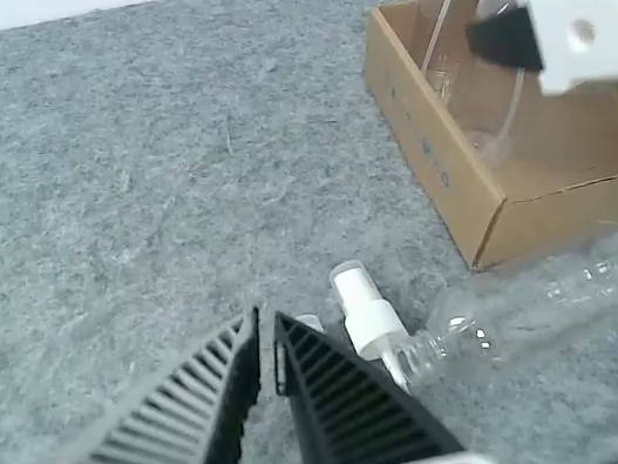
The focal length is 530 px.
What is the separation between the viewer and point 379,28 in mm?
250

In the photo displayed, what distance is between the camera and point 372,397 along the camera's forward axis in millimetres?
98

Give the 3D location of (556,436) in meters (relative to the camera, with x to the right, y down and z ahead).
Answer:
(0.087, 0.072, 0.184)

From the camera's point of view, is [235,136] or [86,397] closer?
[86,397]

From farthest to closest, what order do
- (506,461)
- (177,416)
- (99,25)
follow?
(99,25) > (506,461) > (177,416)

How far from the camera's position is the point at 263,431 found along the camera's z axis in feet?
0.620

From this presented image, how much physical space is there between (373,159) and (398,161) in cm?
1.2

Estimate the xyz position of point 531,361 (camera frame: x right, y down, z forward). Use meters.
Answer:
(0.084, 0.049, 0.199)

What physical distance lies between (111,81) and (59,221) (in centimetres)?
9.2

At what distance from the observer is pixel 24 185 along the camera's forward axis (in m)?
0.254

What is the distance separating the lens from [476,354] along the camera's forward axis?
201 mm

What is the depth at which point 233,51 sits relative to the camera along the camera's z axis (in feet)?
0.988

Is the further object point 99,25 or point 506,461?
point 99,25

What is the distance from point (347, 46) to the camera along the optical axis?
29.9 cm

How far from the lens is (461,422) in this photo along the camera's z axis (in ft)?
0.618

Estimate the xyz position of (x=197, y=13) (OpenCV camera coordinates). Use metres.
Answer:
(-0.067, -0.132, 0.323)

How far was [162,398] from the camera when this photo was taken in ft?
0.314

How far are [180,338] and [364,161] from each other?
0.382 ft

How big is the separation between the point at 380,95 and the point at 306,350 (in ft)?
0.587

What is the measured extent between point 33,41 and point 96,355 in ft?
0.684

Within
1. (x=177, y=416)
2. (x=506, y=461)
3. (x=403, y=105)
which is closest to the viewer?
(x=177, y=416)

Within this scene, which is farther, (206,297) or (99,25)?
(99,25)

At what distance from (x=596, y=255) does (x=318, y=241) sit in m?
0.116
